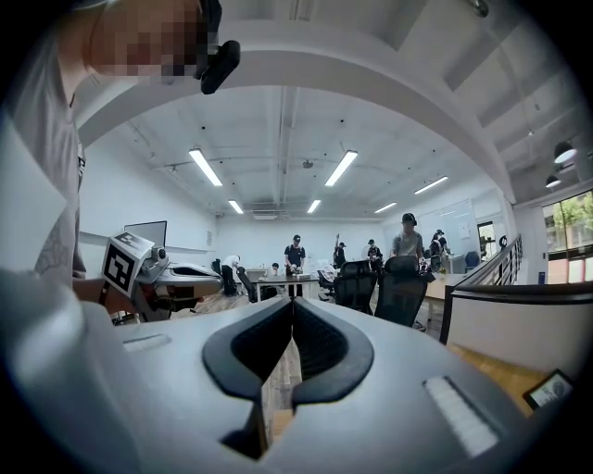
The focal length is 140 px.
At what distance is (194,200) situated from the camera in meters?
4.218

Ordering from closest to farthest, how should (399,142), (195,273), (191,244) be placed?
(195,273)
(399,142)
(191,244)

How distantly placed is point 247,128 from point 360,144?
8.465 ft

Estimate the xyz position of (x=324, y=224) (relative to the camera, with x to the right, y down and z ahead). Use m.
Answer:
(1.234, -0.400, 5.888)

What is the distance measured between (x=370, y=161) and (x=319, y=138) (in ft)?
5.859

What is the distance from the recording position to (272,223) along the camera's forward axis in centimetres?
580.6

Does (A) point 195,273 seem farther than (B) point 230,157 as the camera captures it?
No

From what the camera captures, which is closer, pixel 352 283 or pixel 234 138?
pixel 352 283

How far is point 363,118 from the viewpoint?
2143 millimetres

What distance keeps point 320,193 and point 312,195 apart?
0.328m

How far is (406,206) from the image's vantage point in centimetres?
494.0

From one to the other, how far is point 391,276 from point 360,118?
288.7 cm

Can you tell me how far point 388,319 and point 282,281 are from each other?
192.7 centimetres

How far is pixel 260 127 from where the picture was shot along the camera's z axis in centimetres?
224.4

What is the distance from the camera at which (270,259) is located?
18.400 ft

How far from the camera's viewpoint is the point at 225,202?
510.4 centimetres

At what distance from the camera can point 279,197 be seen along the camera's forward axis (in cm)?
503.1

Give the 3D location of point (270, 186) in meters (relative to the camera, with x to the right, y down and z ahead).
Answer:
(-0.833, -1.540, 4.392)

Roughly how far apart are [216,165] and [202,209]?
2496mm

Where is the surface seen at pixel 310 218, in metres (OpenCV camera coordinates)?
(0.631, -0.665, 5.817)

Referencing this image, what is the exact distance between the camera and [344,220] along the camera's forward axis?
595.3 centimetres

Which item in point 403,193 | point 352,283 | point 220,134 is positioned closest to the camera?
point 352,283
